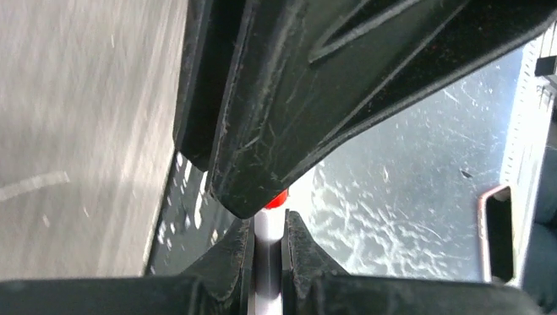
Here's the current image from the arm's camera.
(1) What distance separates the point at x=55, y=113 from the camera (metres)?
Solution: 0.226 m
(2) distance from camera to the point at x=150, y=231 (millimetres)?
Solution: 260 mm
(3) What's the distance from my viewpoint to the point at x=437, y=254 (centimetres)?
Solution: 44.9 cm
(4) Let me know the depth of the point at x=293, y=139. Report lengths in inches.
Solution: 2.8 in
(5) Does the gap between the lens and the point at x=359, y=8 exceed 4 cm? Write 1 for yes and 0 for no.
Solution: 1
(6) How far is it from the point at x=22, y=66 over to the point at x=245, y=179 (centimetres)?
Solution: 21.5 cm
